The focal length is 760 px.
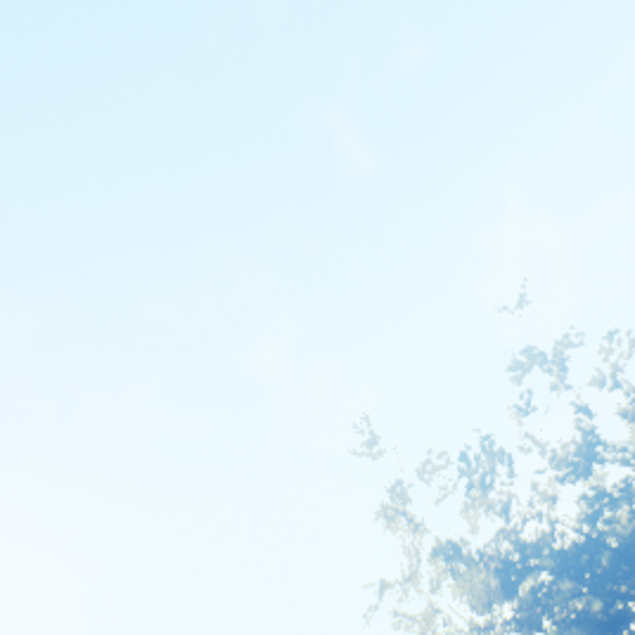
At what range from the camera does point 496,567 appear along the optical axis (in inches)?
888

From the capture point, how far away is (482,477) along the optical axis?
21.3m

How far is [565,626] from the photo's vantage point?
59.4ft
